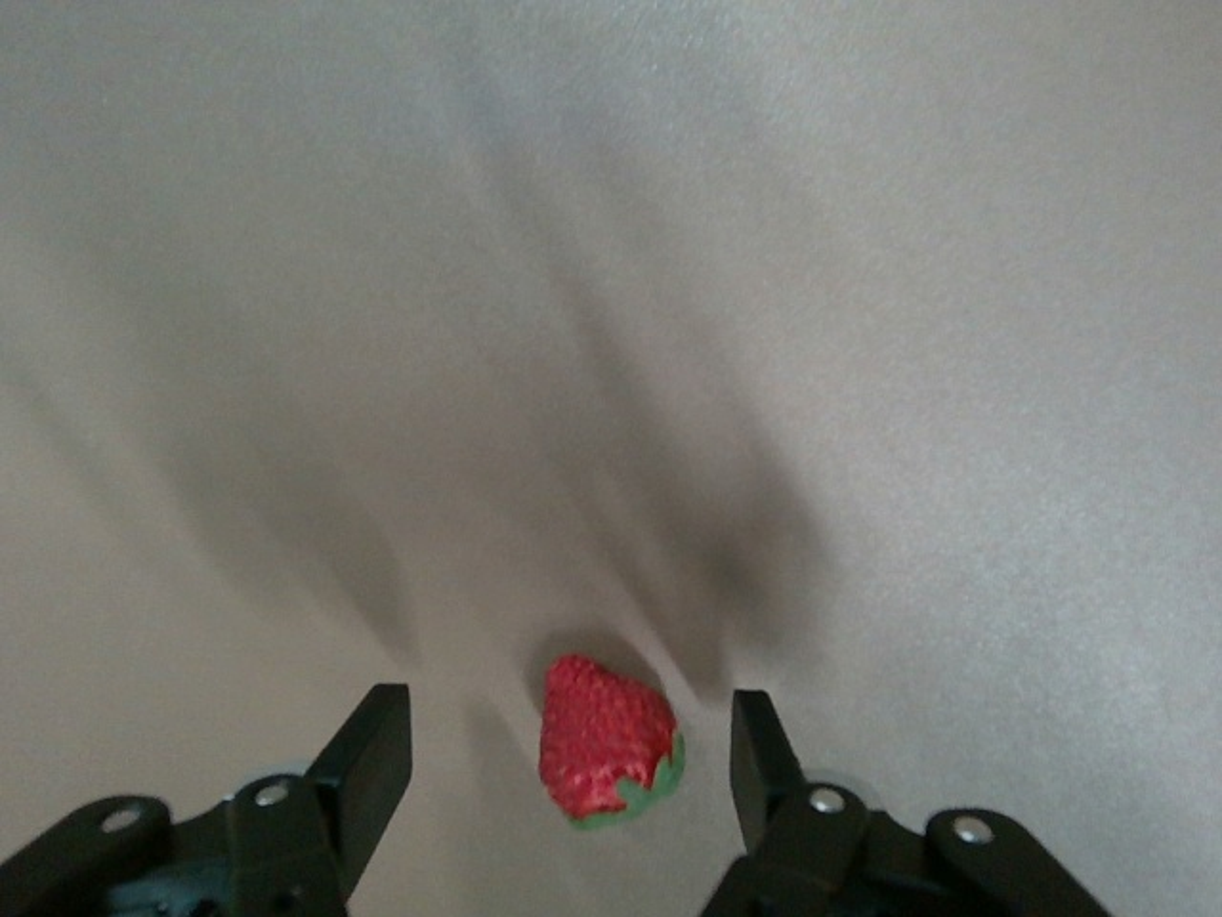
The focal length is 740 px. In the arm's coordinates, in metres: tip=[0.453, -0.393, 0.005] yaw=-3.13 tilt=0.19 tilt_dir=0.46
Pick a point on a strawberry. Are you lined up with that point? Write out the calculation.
Strawberry: pixel (606, 736)
Going straight down, the gripper lands at: (570, 746)
Gap right in the picture ≈ 0.010 m
Gap up in the picture ≈ 0.008 m
Picture right, in the arm's axes = (cos(yaw), sin(yaw)) = (cos(-3.13), sin(-3.13)) = (-1.000, -0.012)
Picture up, in the arm's axes = (-sin(yaw), cos(yaw)) = (0.012, -1.000)
Move = gap right · picture right + gap up · picture up = 0.010 · (-1.000, -0.012) + 0.008 · (0.012, -1.000) = (-0.010, -0.008) m
Goal = tip + move = (0.453, -0.393) + (-0.010, -0.008) = (0.443, -0.401) m
Length of the move = √((-0.010)² + (-0.008)²) = 0.013 m
Lined up (within 0.02 m)? 0.013 < 0.02, so yes
